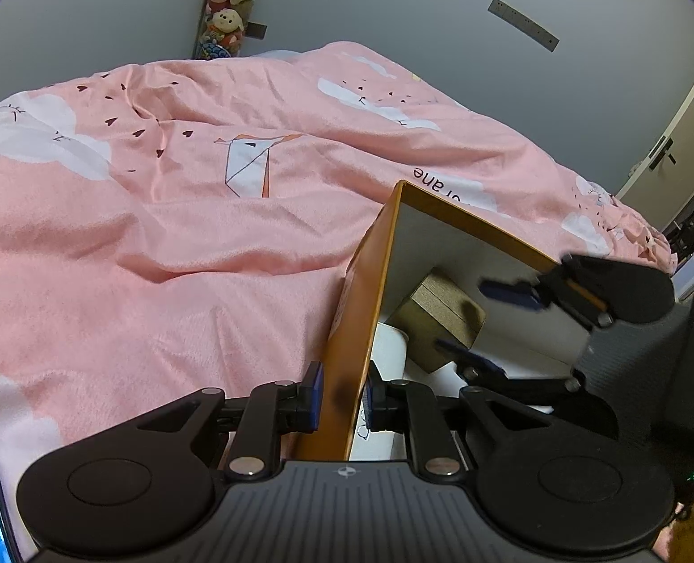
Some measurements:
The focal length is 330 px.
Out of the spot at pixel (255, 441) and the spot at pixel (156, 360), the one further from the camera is the spot at pixel (156, 360).
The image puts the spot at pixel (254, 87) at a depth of 385 mm.
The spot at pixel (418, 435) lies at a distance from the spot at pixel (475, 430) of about 18 mm.
